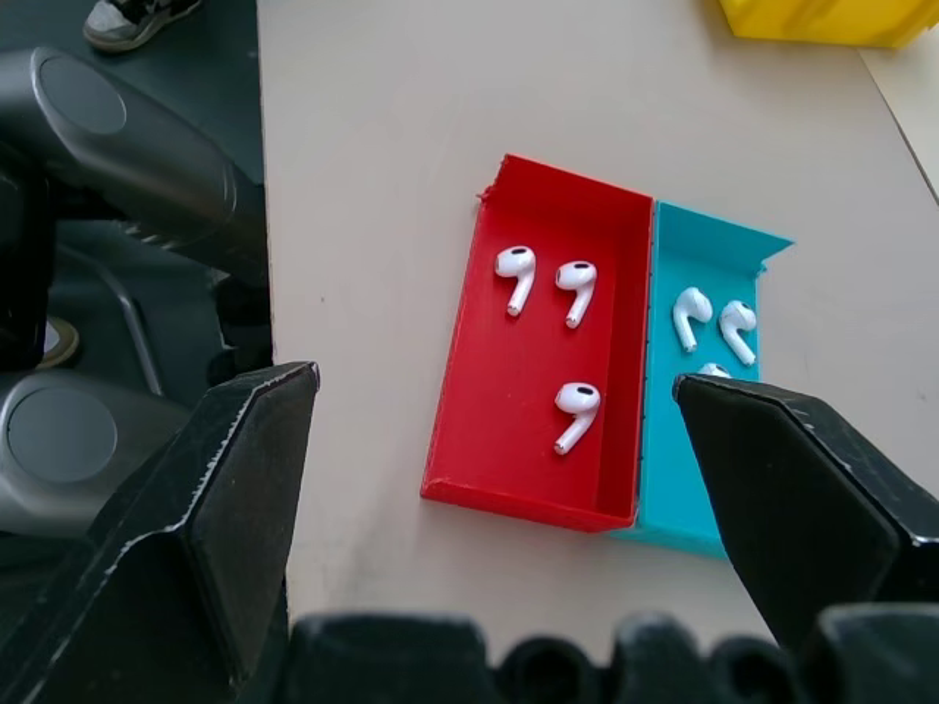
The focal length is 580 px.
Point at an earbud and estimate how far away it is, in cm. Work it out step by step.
Location: (578, 399)
Edge pixels: (577, 383), (577, 440)
Span in the image = 440 - 383 = 57 px
True span ≈ 2.4 cm
Distance = focal length * true span / span in the image = 580 * 2.4 / 57 = 24.4 cm
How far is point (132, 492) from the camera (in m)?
0.06
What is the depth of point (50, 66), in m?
0.36
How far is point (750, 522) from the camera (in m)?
0.08
